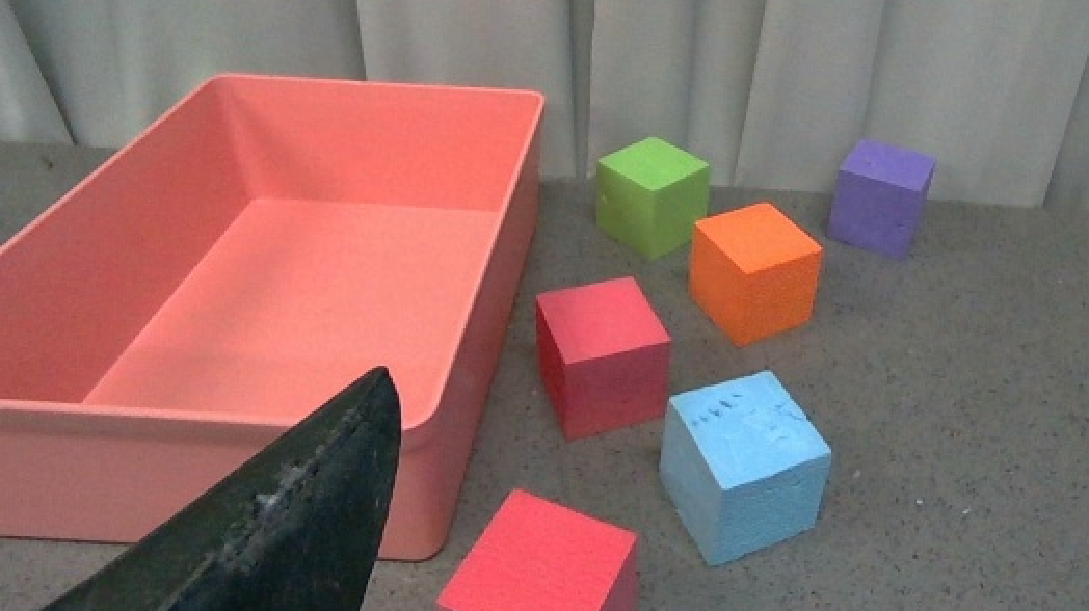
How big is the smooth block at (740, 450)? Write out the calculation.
True size ≈ 8.2 cm
Endpoints: (715, 385), (776, 542)
Size in the image = √((776 - 715)² + (542 - 385)²) = 168 px
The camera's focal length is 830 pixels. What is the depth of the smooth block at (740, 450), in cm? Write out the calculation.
Depth = focal length · true size / size in the image = 830 · 8.2 / 168 = 40.5 cm
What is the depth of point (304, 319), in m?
0.536
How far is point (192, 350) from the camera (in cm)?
50.7
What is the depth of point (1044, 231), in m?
0.681
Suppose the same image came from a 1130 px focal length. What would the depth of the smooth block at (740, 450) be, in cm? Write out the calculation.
Depth = focal length · true size / size in the image = 1130 · 8.2 / 168 = 55.2 cm
